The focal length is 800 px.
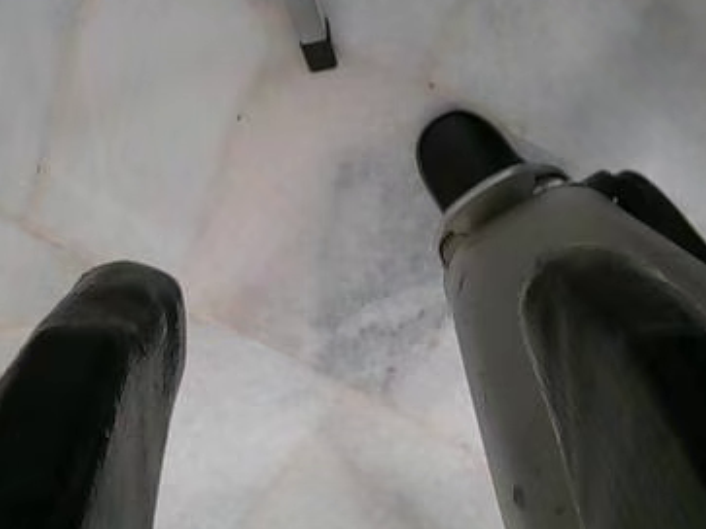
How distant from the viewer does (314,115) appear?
0.614 meters

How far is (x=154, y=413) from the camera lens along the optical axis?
84 millimetres

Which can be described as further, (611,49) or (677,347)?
(611,49)

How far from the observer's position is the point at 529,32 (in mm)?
590

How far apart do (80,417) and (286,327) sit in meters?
0.595

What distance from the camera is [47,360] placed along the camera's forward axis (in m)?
0.069

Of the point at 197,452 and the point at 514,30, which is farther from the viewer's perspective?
the point at 197,452

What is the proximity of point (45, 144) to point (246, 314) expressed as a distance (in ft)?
0.708

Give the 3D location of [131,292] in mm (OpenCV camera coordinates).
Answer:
(-25, 3, 88)

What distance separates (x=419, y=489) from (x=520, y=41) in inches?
14.70

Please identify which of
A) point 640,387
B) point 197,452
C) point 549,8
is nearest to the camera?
point 640,387

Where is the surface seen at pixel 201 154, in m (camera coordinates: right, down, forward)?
(-0.121, -0.088, 0.628)

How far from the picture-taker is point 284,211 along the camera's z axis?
24.94 inches

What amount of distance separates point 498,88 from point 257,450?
1.182 feet

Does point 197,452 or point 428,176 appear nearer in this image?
point 428,176

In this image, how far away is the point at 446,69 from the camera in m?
0.600

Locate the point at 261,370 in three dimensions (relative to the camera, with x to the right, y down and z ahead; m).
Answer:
(-0.077, 0.090, 0.667)

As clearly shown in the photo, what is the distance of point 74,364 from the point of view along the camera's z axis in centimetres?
6.9

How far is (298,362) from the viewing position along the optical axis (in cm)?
66.3

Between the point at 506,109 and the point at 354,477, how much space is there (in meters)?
0.330

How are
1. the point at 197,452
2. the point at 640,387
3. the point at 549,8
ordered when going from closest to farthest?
the point at 640,387, the point at 549,8, the point at 197,452

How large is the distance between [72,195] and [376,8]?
0.944ft

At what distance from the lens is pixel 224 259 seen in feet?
2.121
